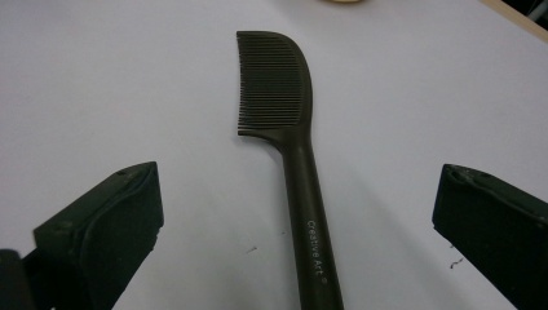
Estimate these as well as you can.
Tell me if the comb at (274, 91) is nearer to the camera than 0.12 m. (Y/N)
N.

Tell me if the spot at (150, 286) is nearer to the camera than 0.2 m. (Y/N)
Y.

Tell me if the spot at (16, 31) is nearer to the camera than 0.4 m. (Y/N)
Y.

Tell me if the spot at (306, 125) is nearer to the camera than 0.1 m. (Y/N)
N.

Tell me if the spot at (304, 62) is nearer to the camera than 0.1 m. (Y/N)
N.

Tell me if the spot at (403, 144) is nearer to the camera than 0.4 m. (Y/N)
Y.

